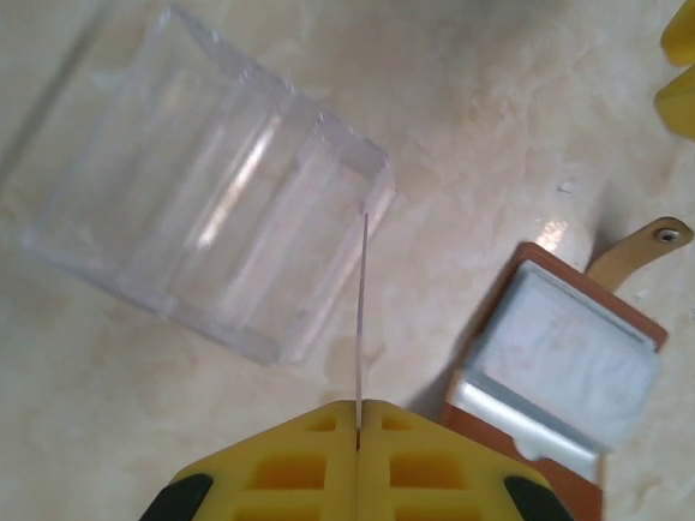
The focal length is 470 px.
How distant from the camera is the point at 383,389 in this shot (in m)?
0.249

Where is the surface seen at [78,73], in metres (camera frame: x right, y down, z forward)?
(-0.128, -0.089, 0.223)

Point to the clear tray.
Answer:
[207,244]

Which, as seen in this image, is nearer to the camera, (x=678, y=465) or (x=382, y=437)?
(x=382, y=437)

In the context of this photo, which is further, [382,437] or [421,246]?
[421,246]

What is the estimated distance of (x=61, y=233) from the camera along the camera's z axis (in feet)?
0.732

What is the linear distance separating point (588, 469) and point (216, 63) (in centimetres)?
28.9

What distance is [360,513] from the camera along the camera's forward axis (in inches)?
2.22

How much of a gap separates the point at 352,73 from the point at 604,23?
0.498ft

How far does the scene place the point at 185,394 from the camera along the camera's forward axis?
0.766 feet

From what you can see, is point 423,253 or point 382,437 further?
point 423,253

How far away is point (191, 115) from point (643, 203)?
0.256 m

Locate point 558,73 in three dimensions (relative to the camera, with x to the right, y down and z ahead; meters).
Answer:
(0.119, -0.105, 0.260)

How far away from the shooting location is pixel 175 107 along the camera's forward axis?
0.754ft

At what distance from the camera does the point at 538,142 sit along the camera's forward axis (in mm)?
259

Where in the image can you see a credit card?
[360,322]

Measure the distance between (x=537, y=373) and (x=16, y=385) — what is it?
0.256 meters

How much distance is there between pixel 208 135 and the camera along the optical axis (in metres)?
0.232

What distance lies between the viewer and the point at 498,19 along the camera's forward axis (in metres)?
0.254
